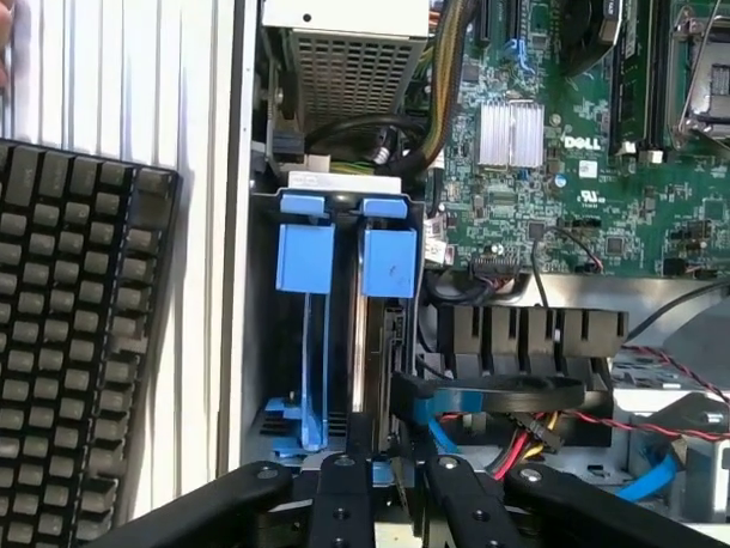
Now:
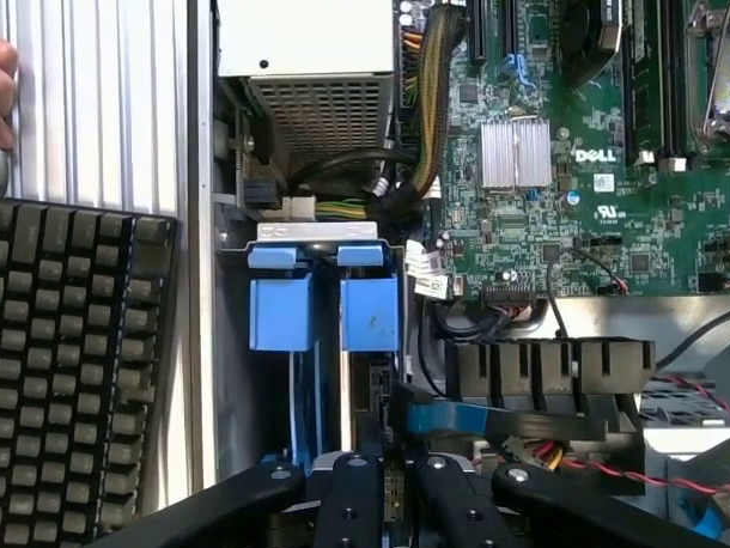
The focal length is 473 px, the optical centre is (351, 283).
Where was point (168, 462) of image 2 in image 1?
[155, 413]
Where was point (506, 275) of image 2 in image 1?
[494, 249]
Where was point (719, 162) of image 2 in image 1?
[690, 158]
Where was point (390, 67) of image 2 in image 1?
[425, 33]
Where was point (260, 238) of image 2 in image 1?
[291, 185]
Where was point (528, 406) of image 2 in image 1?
[514, 366]
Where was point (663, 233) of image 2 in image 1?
[636, 220]
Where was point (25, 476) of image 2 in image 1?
[12, 420]
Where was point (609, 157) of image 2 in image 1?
[595, 145]
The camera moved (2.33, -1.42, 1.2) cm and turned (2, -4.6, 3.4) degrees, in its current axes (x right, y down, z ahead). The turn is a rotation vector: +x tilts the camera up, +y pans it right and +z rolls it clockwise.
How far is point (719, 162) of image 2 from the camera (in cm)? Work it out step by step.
In image 1: (690, 158)
Lens distortion: small
Corrected for the turn = (690, 158) rotated by (-2, 4.6, -3.4) degrees = (739, 146)
Parallax in x = 739 − 719 = 20 px
Pixels from centre = 739 − 351 = 388 px
Depth = (focal length × move right − pixels from centre × move ahead) / parallax = (473 × 2.33 − 388 × 1.2) / 20 = (1102.09 − 465.6) / 20 = 636.49 / 20 = 31.8 cm
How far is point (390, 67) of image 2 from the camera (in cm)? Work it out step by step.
In image 1: (425, 33)
Lens distortion: small
Corrected for the turn = (425, 33) rotated by (-2, 4.6, -3.4) degrees = (448, 45)
Parallax in x = 448 − 390 = 58 px
Pixels from centre = 448 − 351 = 97 px
Depth = (focal length × move right − pixels from centre × move ahead) / parallax = (473 × 2.33 − 97 × 1.2) / 58 = (1102.09 − 116.4) / 58 = 985.69 / 58 = 17.0 cm
